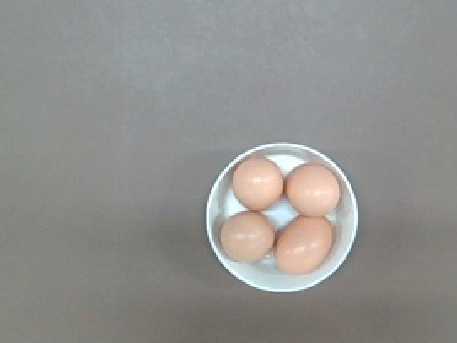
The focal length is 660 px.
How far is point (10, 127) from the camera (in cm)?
55.1
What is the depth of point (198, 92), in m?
0.547
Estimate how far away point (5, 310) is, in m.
0.570
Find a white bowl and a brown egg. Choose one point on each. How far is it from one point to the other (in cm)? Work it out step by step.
White bowl: pixel (262, 274), depth ≈ 52.4 cm
Brown egg: pixel (302, 247), depth ≈ 50.7 cm
Difference in the image plane ≈ 3.9 cm
Depth difference = 52.4 - 50.7 = 1.7 cm
Straight-line distance = √(difference in the image plane² + depth difference²) = √(3.9² + 1.7²) = 4.3 cm
